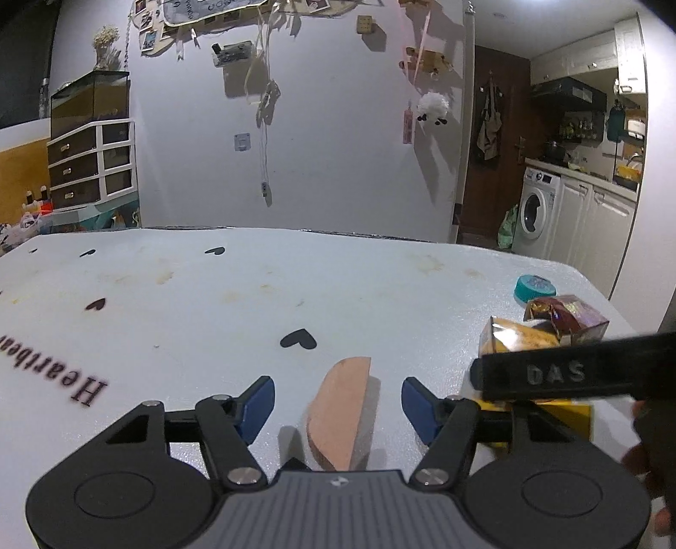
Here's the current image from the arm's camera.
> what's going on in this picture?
a black gripper with blue-tipped fingers is over a white table with dark hearts on it, near a half-round pinkish-orange piece and some small packages, with a wall and a kitchen area behind.
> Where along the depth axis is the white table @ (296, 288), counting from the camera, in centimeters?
31.4 centimeters.
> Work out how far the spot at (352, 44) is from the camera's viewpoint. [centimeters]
76.3 centimeters.
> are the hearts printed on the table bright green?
no, they're dark, almost black
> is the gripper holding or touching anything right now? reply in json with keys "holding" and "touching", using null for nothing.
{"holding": null, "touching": null}
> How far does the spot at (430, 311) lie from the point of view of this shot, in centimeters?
28.1 centimeters.
